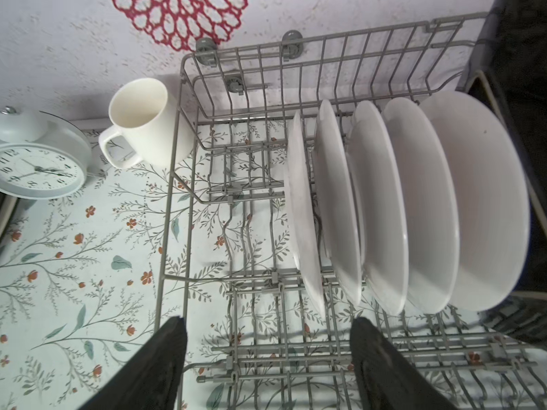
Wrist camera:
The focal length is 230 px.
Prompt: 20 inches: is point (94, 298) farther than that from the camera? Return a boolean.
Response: False

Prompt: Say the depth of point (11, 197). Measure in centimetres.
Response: About 33.8 centimetres

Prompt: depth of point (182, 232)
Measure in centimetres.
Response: About 33.0 centimetres

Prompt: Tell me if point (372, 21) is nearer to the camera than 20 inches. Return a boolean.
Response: True

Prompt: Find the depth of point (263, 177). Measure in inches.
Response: About 13.4 inches

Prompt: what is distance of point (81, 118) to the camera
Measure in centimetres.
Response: About 44.0 centimetres

